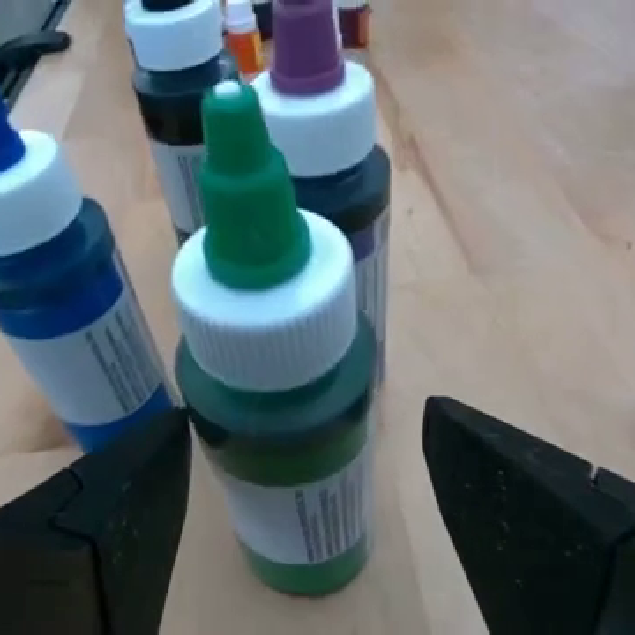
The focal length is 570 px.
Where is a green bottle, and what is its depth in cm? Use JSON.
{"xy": [277, 346], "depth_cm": 8.3}
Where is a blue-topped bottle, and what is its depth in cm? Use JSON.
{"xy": [43, 272], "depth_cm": 12.2}
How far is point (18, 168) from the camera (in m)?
0.113
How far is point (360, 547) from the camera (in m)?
0.135
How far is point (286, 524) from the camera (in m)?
0.114
